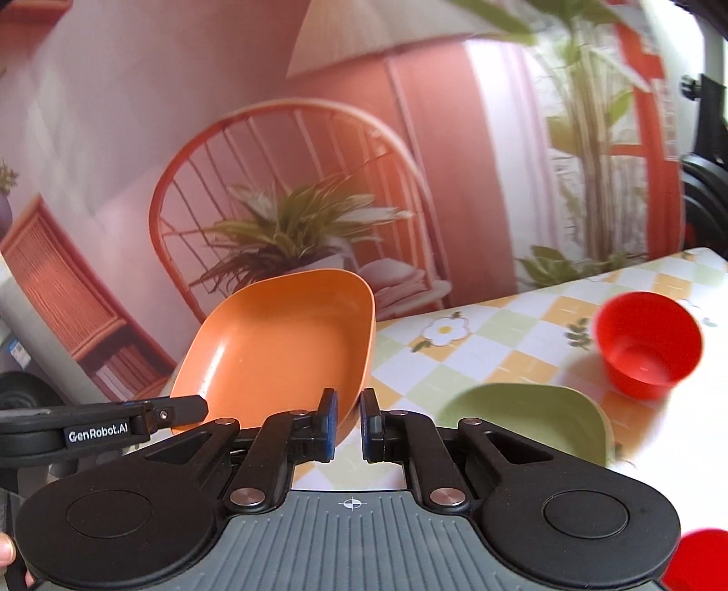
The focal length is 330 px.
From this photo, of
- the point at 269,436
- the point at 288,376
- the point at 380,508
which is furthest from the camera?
the point at 288,376

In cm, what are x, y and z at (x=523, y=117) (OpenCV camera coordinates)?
(24.2, -27.6, 36.4)

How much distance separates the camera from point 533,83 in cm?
33.1

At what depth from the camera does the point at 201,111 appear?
0.345 meters

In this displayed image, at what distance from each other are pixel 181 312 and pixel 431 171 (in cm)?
46.7

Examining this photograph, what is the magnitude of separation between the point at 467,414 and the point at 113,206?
53.7 centimetres

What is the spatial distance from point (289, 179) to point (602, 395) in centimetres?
44.2

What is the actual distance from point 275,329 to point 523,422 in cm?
20.9

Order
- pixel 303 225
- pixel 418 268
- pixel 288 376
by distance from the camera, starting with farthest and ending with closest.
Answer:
pixel 418 268 → pixel 303 225 → pixel 288 376

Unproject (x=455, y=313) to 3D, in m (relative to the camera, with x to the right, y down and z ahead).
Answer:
(0.137, -0.004, 0.420)

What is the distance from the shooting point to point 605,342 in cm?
24.8

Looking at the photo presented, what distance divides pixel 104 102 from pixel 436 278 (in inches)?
22.83

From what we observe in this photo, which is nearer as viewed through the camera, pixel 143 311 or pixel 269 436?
pixel 269 436

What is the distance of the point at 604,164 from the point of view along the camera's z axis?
38.0 cm

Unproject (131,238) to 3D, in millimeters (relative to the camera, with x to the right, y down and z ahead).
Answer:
(-338, -123, 445)

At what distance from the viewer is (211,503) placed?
52mm

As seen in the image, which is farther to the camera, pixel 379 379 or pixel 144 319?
pixel 144 319

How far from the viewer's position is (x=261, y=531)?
1.88 inches

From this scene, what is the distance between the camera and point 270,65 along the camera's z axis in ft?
1.049

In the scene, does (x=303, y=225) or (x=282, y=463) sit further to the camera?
(x=303, y=225)

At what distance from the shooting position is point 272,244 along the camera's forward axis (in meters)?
0.489

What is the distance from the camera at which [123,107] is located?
0.320 meters

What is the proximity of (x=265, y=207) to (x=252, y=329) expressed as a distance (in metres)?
0.267
